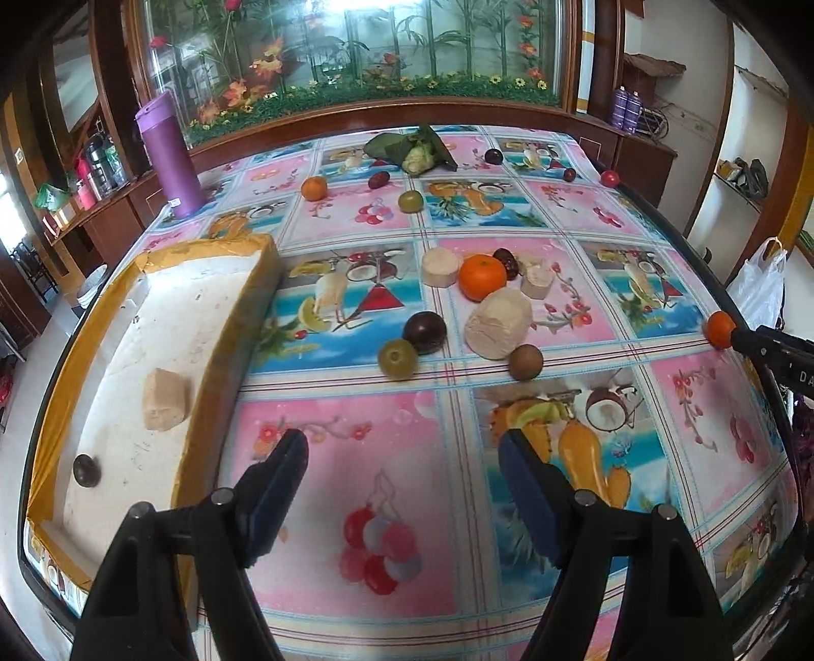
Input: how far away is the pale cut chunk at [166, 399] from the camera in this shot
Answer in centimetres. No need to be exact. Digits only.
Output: 16
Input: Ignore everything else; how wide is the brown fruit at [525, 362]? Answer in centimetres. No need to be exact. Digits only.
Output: 2
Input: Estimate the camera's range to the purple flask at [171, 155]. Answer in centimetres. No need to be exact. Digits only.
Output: 30
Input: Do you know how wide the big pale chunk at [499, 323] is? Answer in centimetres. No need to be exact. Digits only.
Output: 3
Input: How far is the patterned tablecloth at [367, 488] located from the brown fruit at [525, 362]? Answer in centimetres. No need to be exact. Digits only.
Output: 11
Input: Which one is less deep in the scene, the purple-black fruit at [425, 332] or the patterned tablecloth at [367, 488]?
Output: patterned tablecloth
